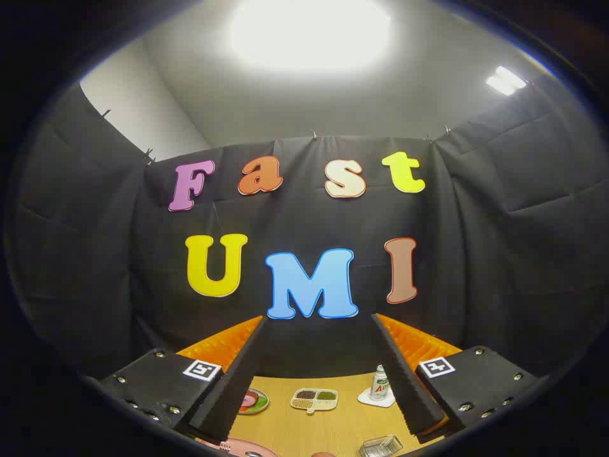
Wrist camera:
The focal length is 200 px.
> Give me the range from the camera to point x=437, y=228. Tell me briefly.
76 centimetres.
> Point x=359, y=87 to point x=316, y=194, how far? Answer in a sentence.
That's roughly 104 centimetres.
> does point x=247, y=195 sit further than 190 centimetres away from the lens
No
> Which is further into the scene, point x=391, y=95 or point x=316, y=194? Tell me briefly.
Looks like point x=391, y=95.
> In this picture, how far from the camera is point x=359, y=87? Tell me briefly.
106 centimetres, roughly.
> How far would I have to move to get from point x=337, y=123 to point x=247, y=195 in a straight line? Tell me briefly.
Somewhere around 110 centimetres.
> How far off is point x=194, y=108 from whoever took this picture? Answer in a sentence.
Point x=194, y=108 sits about 119 centimetres away.
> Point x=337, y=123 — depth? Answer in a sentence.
I'd estimate 143 centimetres.
